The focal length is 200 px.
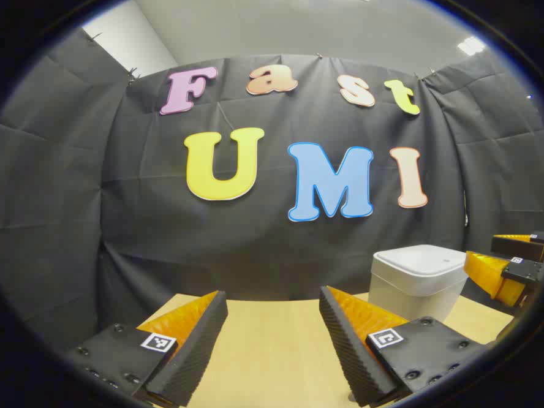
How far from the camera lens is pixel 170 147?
0.615 metres

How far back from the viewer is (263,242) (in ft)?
1.989

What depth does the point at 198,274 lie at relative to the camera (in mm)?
606

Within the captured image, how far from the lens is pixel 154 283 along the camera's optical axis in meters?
0.608

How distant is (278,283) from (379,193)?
0.486 m

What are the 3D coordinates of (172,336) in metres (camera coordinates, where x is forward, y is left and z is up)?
(0.062, 0.045, -0.069)

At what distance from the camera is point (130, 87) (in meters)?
0.617

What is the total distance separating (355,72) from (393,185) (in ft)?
1.896

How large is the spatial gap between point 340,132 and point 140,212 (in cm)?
78.6

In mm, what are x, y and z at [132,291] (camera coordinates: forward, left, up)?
(607, 602, -427)

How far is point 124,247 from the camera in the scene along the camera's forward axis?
60.6 centimetres

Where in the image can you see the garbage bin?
(416,283)

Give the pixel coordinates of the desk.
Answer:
[275,358]

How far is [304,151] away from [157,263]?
2.248 ft

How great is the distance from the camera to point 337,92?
0.611m

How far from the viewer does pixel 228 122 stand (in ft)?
2.001
